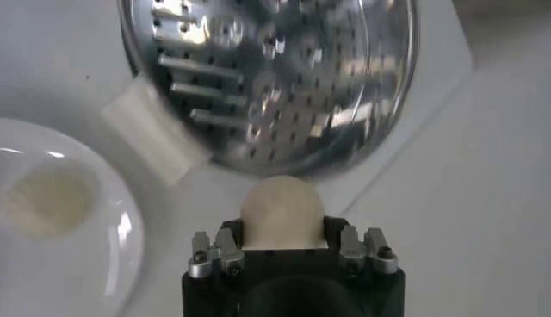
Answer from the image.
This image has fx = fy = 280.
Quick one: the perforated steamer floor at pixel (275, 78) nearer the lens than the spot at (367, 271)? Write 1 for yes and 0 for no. 0
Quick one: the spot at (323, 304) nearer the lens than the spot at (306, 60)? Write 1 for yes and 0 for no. 1
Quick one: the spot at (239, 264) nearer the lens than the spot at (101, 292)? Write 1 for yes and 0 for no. 1
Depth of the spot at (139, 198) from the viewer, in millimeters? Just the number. 410
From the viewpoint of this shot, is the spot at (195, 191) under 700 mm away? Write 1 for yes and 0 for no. 1
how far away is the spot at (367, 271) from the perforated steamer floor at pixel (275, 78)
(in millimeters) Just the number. 241
